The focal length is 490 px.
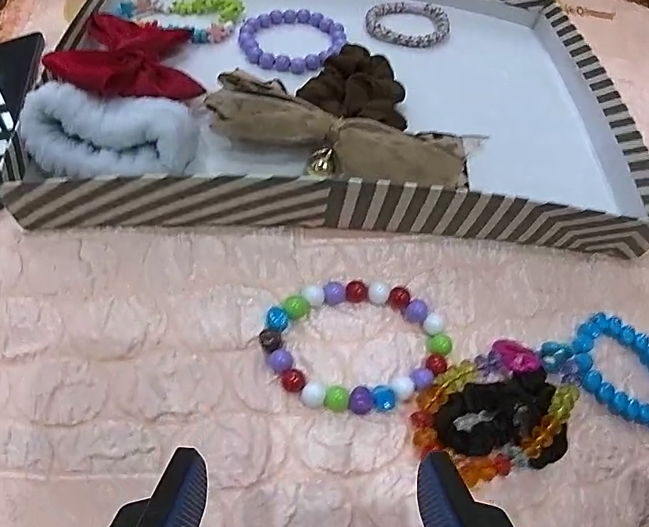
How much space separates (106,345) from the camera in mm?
183

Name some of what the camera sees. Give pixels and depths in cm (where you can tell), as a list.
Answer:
- multicoloured bead bracelet (356, 348)
- blue bead bracelet (624, 372)
- striped tray (316, 209): 20.3 cm

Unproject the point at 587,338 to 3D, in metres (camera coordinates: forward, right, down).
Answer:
(0.203, 0.123, 0.031)

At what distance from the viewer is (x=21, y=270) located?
0.193 metres

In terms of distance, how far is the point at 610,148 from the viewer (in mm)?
261

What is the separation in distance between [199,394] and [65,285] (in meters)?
0.079

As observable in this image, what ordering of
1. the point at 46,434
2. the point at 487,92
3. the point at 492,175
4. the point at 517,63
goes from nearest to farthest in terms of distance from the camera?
the point at 46,434 → the point at 492,175 → the point at 487,92 → the point at 517,63

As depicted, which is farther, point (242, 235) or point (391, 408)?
point (242, 235)

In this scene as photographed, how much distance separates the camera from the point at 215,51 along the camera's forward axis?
0.276m

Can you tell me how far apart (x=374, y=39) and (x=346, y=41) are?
2.5 cm

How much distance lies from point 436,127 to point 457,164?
0.218 feet

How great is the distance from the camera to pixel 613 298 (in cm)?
22.3

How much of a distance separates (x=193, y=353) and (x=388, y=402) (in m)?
0.078

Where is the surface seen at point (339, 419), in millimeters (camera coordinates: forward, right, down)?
(178, 6, 59)

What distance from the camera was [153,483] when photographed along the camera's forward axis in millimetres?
159

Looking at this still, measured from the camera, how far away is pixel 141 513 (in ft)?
0.272

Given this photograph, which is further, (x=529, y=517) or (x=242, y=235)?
(x=242, y=235)

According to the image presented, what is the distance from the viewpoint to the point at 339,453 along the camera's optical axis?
17.2 cm
